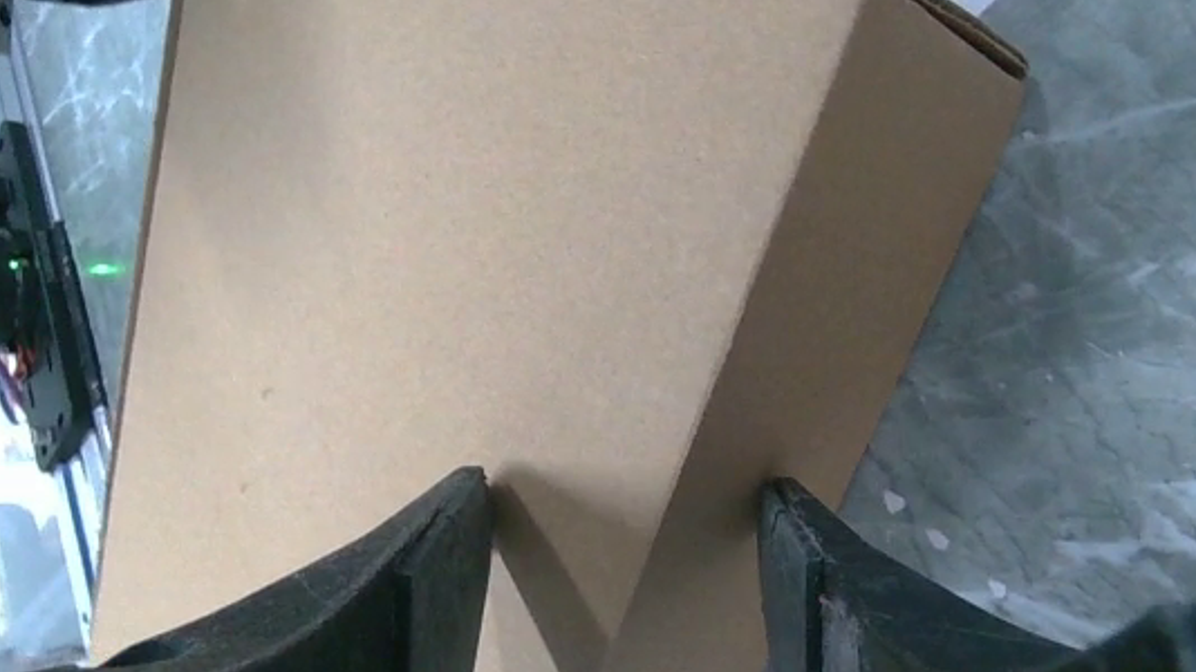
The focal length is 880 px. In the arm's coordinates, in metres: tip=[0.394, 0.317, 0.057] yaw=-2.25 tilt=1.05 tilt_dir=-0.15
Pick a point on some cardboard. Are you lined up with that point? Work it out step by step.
Cardboard: pixel (578, 198)
Where the gripper would land, going straight down: (643, 482)
Error right in the picture ≈ 0.004 m
Error up in the picture ≈ 0.044 m
Picture right, in the arm's axes = (cos(yaw), sin(yaw)) = (cos(-2.25), sin(-2.25)) = (-0.628, -0.778)
Picture up, in the arm's axes = (-sin(yaw), cos(yaw)) = (0.778, -0.628)
Move = error right × picture right + error up × picture up = 0.004 × (-0.628, -0.778) + 0.044 × (0.778, -0.628) = (0.032, -0.031) m
New position = tip + move = (0.394, 0.317) + (0.032, -0.031) = (0.426, 0.286) m
Length of the move = √(0.032² + (-0.031)²) = 0.045 m
Lined up (within 0.02 m)? 0.045 ≥ 0.02, so no
